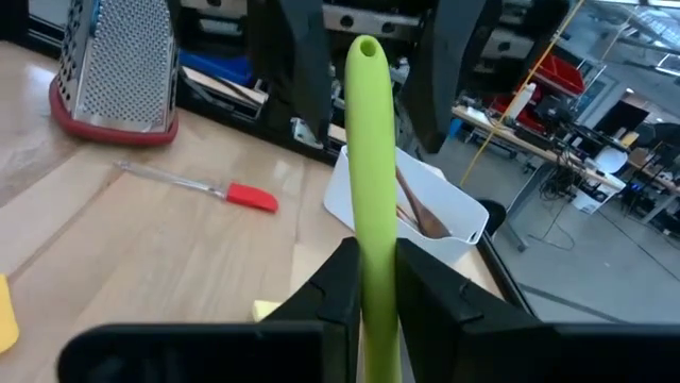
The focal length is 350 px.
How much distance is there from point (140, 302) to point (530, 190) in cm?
320.9

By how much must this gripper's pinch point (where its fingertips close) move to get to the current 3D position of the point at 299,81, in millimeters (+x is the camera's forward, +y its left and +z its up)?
(9, 25, 57)

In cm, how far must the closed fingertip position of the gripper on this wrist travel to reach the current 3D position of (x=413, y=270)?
2.8

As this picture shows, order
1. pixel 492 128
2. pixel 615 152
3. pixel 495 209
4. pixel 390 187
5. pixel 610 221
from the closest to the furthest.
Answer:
pixel 390 187
pixel 495 209
pixel 492 128
pixel 615 152
pixel 610 221

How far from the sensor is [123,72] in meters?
0.35

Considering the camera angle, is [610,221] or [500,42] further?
[610,221]

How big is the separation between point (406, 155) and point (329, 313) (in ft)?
1.53

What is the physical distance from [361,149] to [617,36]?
19.569ft

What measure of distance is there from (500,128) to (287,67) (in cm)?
240.9

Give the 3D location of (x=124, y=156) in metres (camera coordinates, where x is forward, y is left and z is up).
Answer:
(0.368, 0.232, 0.040)

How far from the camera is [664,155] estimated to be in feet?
14.98

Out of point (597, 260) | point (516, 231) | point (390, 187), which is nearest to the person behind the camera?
point (390, 187)

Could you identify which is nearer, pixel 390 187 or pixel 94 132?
pixel 390 187

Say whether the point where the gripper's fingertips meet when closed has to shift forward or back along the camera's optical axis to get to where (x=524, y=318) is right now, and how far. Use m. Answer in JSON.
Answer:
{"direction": "back", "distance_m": 0.049}

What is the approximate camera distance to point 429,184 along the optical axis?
0.50m

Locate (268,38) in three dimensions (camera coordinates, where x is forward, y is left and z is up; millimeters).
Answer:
(141, 30, 64)

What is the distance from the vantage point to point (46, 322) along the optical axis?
0.21 meters

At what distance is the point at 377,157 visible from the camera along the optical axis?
0.10 metres

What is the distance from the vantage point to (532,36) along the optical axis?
17.0cm

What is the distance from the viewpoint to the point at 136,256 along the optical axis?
0.28 m

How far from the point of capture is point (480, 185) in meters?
3.52

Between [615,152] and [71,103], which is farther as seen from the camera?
[615,152]

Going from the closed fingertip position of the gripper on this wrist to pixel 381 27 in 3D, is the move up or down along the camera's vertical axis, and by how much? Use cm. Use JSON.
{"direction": "up", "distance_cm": 9.7}

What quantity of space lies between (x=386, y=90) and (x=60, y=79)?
1.345ft

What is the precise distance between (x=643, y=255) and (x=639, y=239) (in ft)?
1.39

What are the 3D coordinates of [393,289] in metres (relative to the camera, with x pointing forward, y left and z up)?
(0.098, -0.015, -0.027)

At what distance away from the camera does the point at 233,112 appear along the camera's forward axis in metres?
0.52
